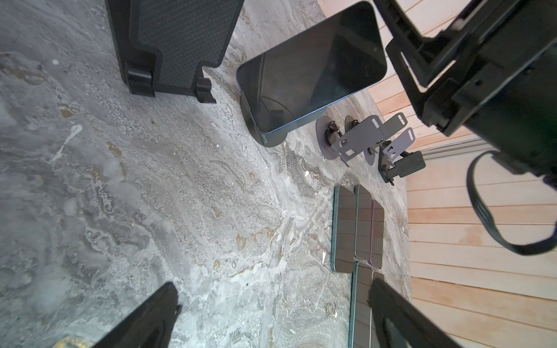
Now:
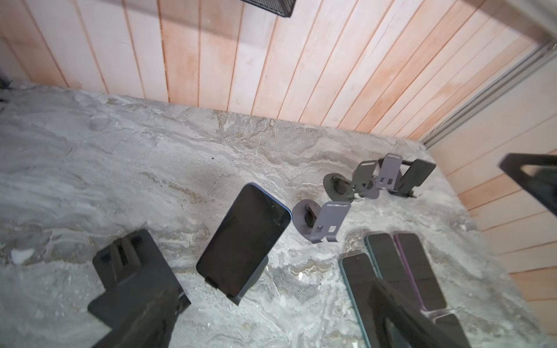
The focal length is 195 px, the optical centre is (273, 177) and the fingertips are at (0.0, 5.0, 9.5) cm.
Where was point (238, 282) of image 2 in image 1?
[273, 121]
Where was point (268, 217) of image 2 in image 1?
[362, 58]
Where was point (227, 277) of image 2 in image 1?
[273, 102]
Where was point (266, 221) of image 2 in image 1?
[356, 62]
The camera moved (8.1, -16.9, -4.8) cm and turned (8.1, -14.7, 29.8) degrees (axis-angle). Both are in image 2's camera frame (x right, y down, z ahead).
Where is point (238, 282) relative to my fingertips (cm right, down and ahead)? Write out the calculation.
Same point in image 1: (273, 121)
Lens distortion: small
Corrected for the turn = (273, 121) rotated by (-8.1, 14.7, -29.8) degrees = (300, 143)
Shift in y = 143 − 282 = -139 px
Pixels from centre = 143 − 177 = -34 px
Depth = (focal length × move down − pixels from centre × move ahead) ÷ shift = (195 × (-16.9) − (-34) × (-4.8)) ÷ (-139) = (-3295.5 − 163.2) ÷ (-139) = -3458.7 ÷ (-139) = 24.9 cm
Right of the camera ≈ -4.5 cm
Down from the camera ≈ 12.5 cm
From the fingertips = (right, down, depth) − fingertips = (-4.5, 12.5, 24.9) − (0.0, 5.0, 9.5) = (-4.5, 7.5, 15.4) cm
Between the fingers? no
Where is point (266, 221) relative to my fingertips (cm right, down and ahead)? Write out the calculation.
Same point in image 1: (356, 62)
Lens distortion: small
Corrected for the turn = (356, 62) rotated by (-8.1, 14.7, -29.8) degrees = (343, 48)
Shift in y = 48 − 221 = -173 px
Pixels from centre = 48 − 177 = -129 px
Depth = (focal length × move down − pixels from centre × move ahead) ÷ shift = (195 × (-16.9) − (-129) × (-4.8)) ÷ (-173) = (-3295.5 − 619.2) ÷ (-173) = -3914.7 ÷ (-173) = 22.6 cm
Right of the camera ≈ -0.9 cm
Down from the camera ≈ 4.7 cm
From the fingertips = (right, down, depth) − fingertips = (-0.9, 4.7, 22.6) − (0.0, 5.0, 9.5) = (-0.9, -0.3, 13.1) cm
Between the fingers? no
